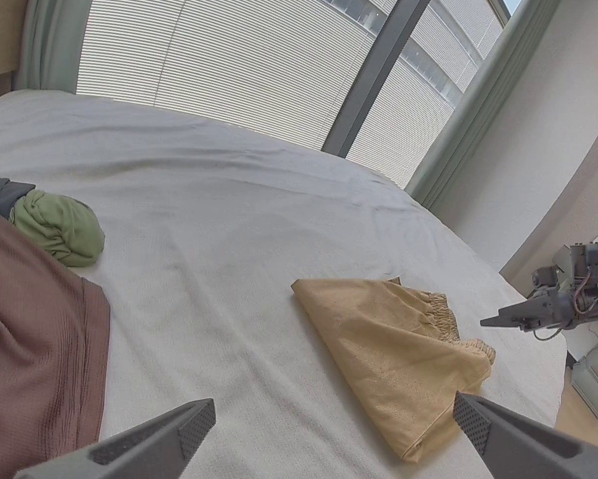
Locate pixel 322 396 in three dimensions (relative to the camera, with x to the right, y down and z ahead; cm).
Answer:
(2.2, 15.8, 22.9)

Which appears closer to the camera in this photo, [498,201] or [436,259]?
[436,259]

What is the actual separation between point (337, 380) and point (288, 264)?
0.631 feet

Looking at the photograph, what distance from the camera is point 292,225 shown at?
501mm

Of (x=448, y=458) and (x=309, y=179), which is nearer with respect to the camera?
(x=448, y=458)

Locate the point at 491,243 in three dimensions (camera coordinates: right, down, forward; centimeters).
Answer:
(146.3, -0.3, 163.4)

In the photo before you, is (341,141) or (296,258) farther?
(341,141)

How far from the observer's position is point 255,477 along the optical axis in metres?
0.14

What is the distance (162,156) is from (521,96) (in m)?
2.42

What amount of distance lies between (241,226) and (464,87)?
2057mm

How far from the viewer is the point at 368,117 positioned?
4.775 ft

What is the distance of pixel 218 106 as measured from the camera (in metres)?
1.18

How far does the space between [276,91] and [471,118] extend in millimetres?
1385

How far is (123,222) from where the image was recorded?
1.076 ft

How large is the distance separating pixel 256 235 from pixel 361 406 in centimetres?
30.1

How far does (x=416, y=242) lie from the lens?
741 millimetres

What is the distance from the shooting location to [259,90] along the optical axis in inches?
47.75

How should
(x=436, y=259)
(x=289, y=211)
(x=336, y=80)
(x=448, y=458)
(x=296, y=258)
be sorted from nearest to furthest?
1. (x=448, y=458)
2. (x=296, y=258)
3. (x=289, y=211)
4. (x=436, y=259)
5. (x=336, y=80)

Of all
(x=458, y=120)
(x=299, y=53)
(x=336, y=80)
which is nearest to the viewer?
(x=299, y=53)

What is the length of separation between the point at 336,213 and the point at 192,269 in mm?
423

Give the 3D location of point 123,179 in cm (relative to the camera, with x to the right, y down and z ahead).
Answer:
(-30.7, -11.0, 40.4)

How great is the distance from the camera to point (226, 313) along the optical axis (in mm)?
277

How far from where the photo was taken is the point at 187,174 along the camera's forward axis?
50.6 centimetres
